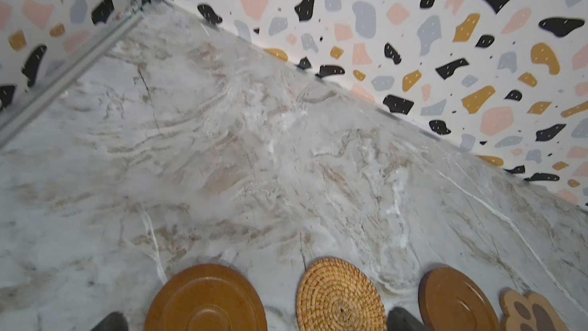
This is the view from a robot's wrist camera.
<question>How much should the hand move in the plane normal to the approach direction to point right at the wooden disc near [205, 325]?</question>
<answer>left 4.5 cm, down 13.6 cm</answer>
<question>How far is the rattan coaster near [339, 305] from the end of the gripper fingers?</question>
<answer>22.5 cm</answer>
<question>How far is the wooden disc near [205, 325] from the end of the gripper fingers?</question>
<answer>17.2 cm</answer>
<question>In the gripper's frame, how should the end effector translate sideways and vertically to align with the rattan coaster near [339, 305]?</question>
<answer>right 9.0 cm, down 15.9 cm</answer>
